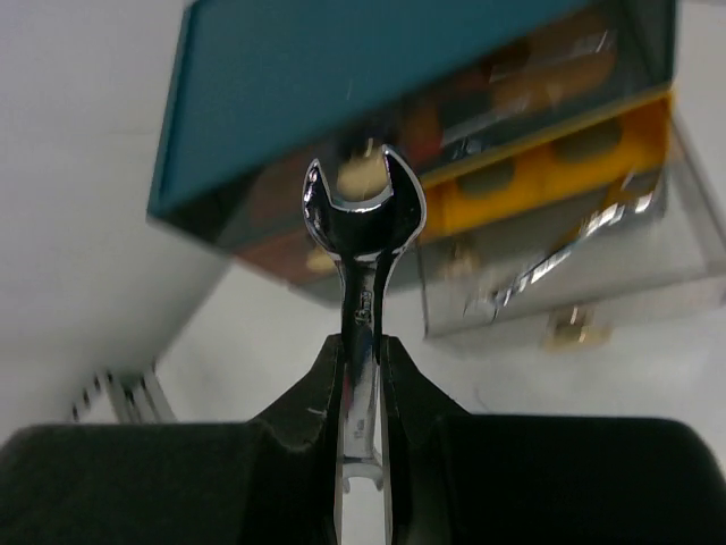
* **real distance the surface at (209, 154) to the surface at (91, 367):** 22.6 in
* **real distance the surface at (452, 293) to the surface at (414, 185):** 12.6 in
* **real distance the surface at (453, 265) to the surface at (276, 173):** 7.0 in
